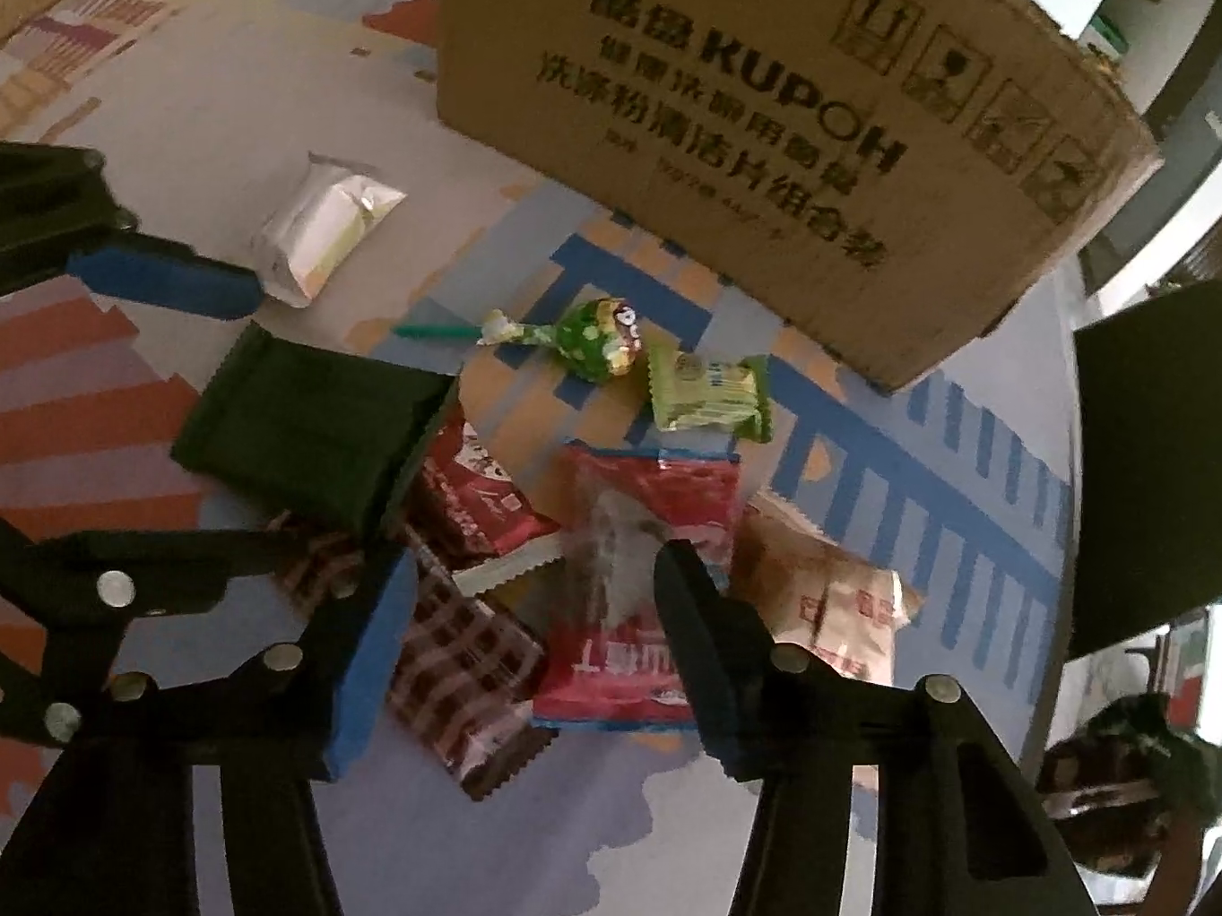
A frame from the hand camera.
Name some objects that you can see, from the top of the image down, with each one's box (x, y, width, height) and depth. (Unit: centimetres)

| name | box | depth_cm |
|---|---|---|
| white snack packet | [251, 153, 154, 154] | 16.8 |
| green lollipop | [480, 298, 162, 86] | 15.9 |
| red candy wrapper | [408, 404, 152, 190] | 13.6 |
| red candy wrapper | [533, 444, 208, 286] | 12.2 |
| beige snack packet | [729, 488, 194, 198] | 11.4 |
| brown plaid snack packet | [282, 531, 273, 269] | 12.7 |

